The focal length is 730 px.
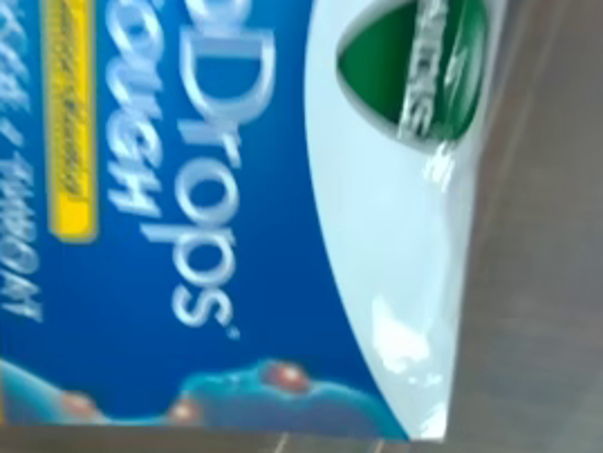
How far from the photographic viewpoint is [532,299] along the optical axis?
5.78 inches

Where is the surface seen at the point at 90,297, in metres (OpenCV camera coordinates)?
(-0.029, 0.010, 0.096)

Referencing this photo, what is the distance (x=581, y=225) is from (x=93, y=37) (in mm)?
99

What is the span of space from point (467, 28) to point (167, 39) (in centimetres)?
3.5

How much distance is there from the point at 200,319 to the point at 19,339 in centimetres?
2.6

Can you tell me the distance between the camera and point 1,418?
101 millimetres

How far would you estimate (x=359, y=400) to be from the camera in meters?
0.108

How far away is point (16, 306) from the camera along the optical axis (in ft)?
0.312

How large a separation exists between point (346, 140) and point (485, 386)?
78 millimetres

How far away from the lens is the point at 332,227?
9.7 centimetres

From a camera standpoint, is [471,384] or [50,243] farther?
[471,384]

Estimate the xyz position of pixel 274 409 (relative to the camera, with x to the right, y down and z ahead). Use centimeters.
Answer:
(-0.4, 2.7, 10.6)

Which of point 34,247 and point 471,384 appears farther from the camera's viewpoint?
point 471,384

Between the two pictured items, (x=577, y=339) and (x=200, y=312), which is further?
(x=577, y=339)

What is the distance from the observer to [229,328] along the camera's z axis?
0.100 meters

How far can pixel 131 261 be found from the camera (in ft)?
0.311

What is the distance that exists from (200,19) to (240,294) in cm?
3.6

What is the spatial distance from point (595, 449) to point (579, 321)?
1.19 inches

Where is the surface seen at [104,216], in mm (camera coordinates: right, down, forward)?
(-26, -1, 92)

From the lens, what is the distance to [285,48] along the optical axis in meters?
0.088

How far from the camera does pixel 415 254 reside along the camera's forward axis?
0.101 meters
